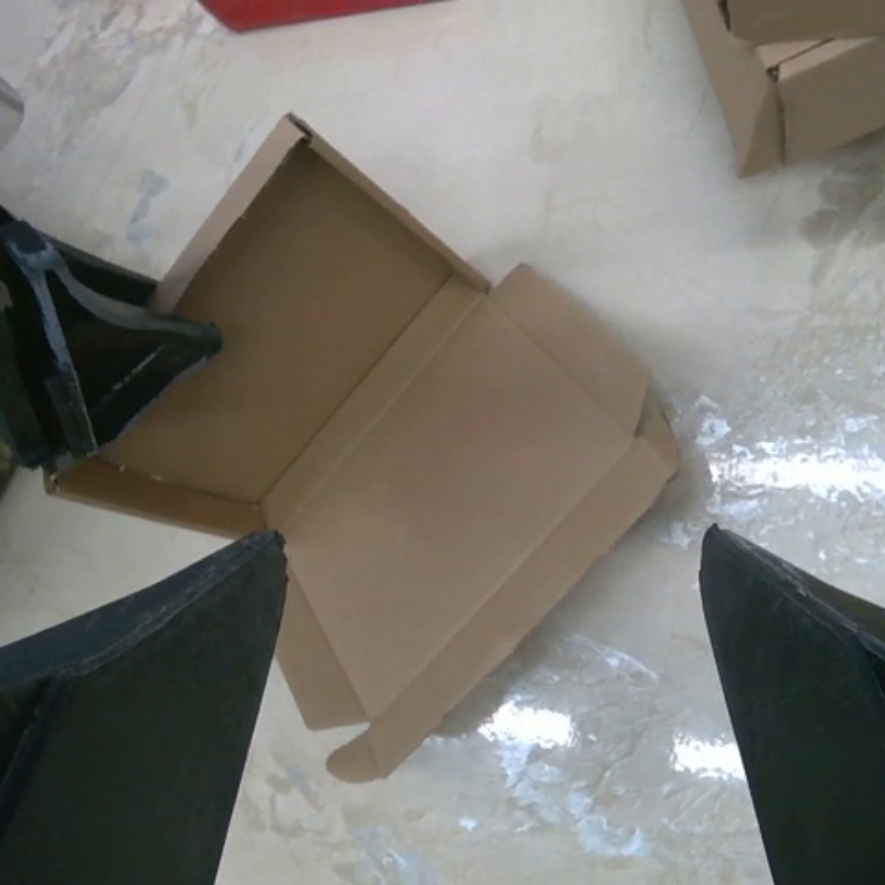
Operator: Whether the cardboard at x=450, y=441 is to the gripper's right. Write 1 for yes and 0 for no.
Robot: 0
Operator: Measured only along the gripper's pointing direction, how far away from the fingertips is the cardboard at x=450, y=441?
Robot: 0.172 m
